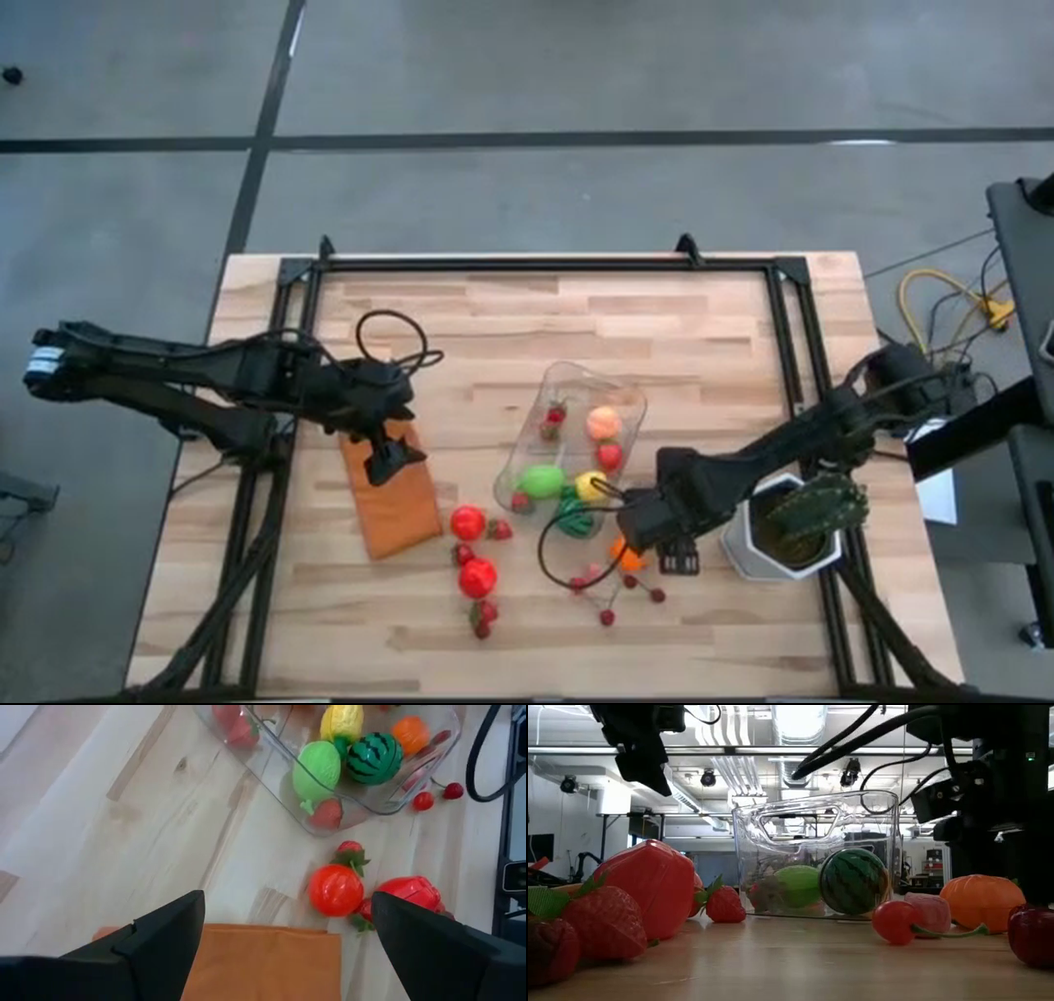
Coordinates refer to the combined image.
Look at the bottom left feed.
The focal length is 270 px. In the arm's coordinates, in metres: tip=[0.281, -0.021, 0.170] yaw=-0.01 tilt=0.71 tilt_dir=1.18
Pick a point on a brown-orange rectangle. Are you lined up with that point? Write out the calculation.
Brown-orange rectangle: at (263, 964)
Going straight down, the gripper lands at: (224, 922)
Error right in the image: about 0.038 m
Error up in the image: about -0.041 m
Image right, in the arm's axes = (cos(yaw), sin(yaw)) = (cos(-0.01), sin(-0.01)) = (1.000, -0.010)
Image up, in the arm's axes = (-sin(yaw), cos(yaw)) = (0.010, 1.000)
Move = error right * image right + error up * image up = 0.038 * (1.000, -0.010) + (-0.041) * (0.010, 1.000) = (0.038, -0.041) m
New position = tip + move = (0.281, -0.021) + (0.038, -0.041) = (0.319, -0.062) m
Length of the move = sqrt(0.038^2 + (-0.041)^2) = 0.056 m
Lined up (within 0.02 m)? 0.056 >= 0.02, so no
